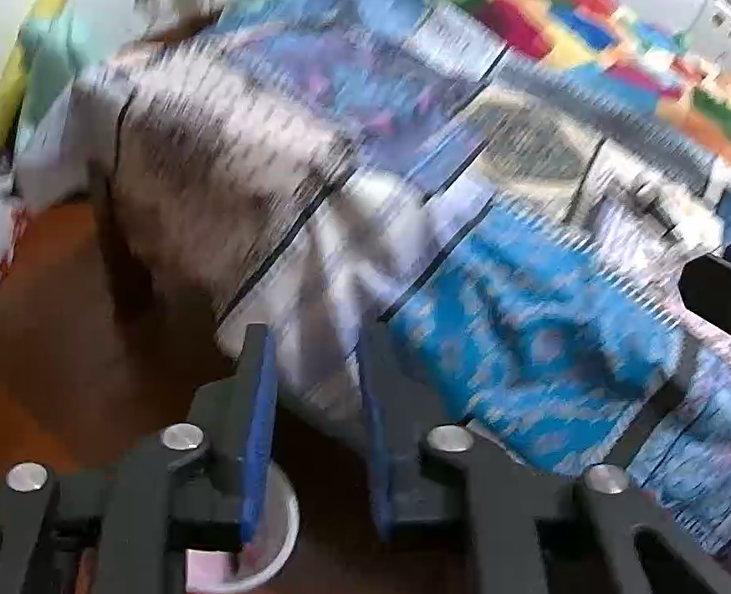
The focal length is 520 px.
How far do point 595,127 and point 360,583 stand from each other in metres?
0.762

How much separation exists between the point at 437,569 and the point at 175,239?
62.2cm

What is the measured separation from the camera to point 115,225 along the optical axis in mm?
591

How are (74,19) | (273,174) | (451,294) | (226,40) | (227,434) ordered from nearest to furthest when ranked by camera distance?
(227,434) < (273,174) < (451,294) < (226,40) < (74,19)

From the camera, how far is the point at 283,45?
0.491 m

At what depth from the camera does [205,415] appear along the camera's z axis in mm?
90

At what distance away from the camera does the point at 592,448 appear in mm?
441

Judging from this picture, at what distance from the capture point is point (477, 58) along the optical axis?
0.750 meters

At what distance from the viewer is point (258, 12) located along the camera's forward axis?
0.602 metres

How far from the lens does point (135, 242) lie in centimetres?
52.5

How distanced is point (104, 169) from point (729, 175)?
0.878 m

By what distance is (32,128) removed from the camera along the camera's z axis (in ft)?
2.595

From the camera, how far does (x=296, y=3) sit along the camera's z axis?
2.057 ft

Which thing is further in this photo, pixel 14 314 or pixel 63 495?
pixel 14 314

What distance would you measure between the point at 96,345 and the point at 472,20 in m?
0.829

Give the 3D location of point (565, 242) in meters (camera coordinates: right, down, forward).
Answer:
(0.199, -0.049, 0.482)

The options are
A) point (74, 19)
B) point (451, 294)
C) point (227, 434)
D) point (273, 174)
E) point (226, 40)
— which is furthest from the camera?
point (74, 19)

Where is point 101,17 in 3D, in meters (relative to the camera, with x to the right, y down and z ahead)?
(-0.611, -0.632, 0.948)

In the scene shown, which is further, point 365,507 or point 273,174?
point 365,507

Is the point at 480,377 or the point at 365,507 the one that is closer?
the point at 480,377

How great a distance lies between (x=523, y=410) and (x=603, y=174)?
0.319 m

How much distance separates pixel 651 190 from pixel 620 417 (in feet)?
0.961

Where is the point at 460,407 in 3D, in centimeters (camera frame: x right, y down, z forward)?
(8.2, 9.7, 43.3)
